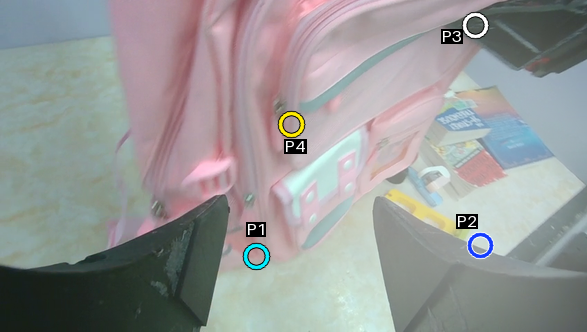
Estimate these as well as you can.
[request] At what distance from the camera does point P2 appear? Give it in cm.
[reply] Looks like 50.4cm.
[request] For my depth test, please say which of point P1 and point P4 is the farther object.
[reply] My answer is point P1.
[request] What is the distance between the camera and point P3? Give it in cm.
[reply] That's 25.7cm.
